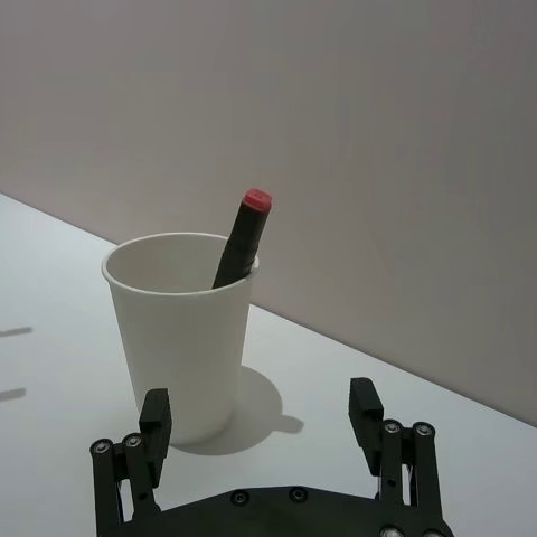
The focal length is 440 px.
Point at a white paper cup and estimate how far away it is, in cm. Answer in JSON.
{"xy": [181, 335], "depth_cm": 22.6}
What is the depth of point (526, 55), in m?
0.221
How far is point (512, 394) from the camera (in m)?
0.283
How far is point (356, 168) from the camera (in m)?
0.309
